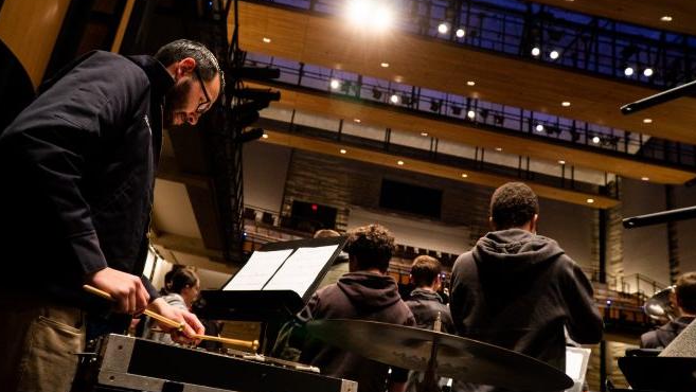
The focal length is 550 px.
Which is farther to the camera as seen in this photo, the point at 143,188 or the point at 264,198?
the point at 264,198

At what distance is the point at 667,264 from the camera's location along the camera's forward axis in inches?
587

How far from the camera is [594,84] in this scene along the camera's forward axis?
994cm

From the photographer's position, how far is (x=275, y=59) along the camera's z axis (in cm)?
1558

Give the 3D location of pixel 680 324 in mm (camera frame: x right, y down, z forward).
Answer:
(2010, 778, 3331)

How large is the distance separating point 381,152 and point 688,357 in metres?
14.3

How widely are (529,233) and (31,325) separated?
1834 mm

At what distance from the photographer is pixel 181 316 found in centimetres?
165

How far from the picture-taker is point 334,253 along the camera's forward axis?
2140 millimetres

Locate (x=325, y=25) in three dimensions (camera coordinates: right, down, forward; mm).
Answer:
(-393, -2997, 9612)

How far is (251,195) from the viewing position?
16.4 m

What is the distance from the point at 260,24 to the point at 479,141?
20.3 feet

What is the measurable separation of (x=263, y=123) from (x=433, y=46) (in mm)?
7659

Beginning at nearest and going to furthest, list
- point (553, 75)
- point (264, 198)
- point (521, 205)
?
1. point (521, 205)
2. point (553, 75)
3. point (264, 198)

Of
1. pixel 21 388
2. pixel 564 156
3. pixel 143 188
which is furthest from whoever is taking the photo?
pixel 564 156

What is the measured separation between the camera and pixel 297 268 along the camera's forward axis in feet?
7.12

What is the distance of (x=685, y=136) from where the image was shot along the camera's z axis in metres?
11.2

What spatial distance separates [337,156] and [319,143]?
2044 millimetres

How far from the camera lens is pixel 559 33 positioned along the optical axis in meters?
12.6

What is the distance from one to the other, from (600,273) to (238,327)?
11.1m

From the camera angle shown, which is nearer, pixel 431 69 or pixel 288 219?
pixel 431 69

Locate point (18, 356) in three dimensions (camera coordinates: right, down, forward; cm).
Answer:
(-73, 36, 121)

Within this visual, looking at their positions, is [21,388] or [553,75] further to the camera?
[553,75]
